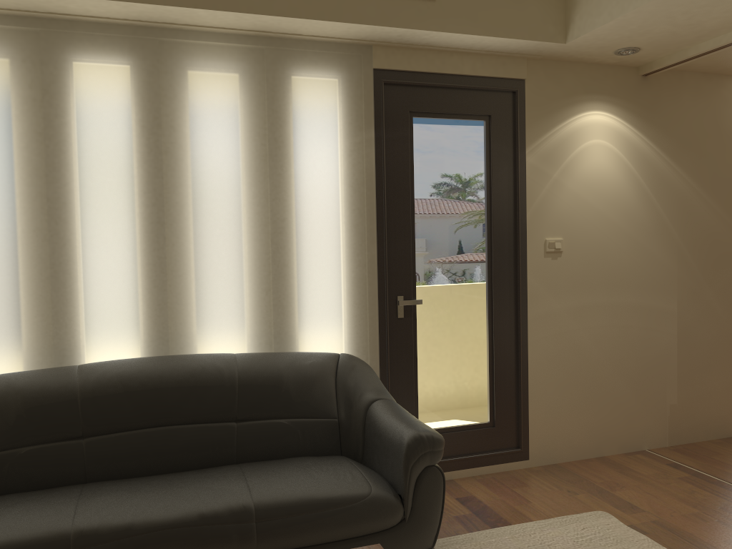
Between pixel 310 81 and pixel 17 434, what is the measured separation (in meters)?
2.27

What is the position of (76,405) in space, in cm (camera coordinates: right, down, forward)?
(-128, 58, 281)

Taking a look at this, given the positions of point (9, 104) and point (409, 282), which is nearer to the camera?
point (9, 104)

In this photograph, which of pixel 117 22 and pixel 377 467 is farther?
pixel 117 22

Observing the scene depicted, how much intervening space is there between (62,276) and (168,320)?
553 mm

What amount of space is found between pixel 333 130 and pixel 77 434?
202cm

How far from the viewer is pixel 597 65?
13.6ft

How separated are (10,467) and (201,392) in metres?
0.84

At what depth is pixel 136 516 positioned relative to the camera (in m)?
2.37

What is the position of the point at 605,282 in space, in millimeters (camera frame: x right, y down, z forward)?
(1595, 55, 4216)

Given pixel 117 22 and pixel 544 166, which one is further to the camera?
pixel 544 166

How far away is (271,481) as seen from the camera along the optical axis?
8.70 ft

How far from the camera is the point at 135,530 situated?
2.32 metres

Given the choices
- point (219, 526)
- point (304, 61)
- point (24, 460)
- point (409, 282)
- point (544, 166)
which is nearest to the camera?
point (219, 526)

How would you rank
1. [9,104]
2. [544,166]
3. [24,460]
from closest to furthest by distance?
[24,460] < [9,104] < [544,166]

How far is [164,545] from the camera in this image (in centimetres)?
233

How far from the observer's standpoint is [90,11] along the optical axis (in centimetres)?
304

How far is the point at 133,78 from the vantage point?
322 cm

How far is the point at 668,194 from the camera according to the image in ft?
14.3

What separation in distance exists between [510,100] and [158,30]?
2.10 m

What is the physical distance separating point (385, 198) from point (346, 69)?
2.48 ft

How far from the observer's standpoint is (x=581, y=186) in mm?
4129

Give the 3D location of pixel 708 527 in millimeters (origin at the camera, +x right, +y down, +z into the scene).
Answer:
(1718, 1267, 3178)
